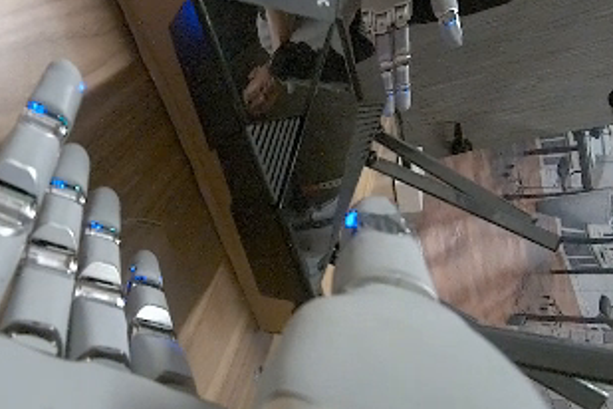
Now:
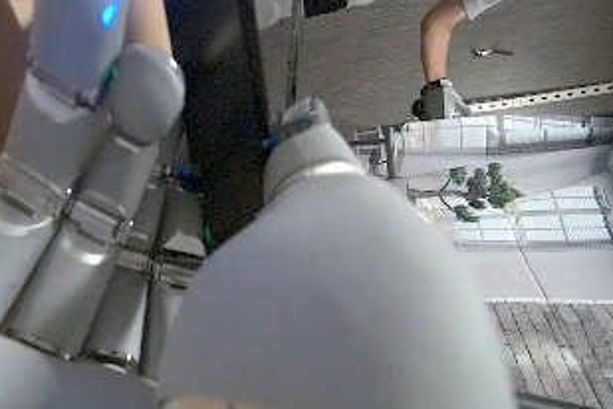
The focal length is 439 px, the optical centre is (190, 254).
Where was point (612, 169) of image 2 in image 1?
out of view
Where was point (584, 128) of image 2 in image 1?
out of view
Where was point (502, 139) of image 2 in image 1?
out of view
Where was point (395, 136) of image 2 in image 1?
[592, 141]
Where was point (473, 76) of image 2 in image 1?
out of view
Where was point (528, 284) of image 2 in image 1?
out of view
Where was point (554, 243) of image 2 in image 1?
out of view
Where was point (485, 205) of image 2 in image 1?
out of view
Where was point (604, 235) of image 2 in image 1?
out of view
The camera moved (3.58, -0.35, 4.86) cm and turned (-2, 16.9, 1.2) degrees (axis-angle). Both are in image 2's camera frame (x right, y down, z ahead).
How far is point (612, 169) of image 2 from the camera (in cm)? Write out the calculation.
In image 1: out of view, so can't triangulate
Estimated depth ≈ 85.8 cm
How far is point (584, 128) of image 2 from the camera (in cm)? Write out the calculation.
In image 1: out of view, so can't triangulate
Estimated depth ≈ 96.3 cm
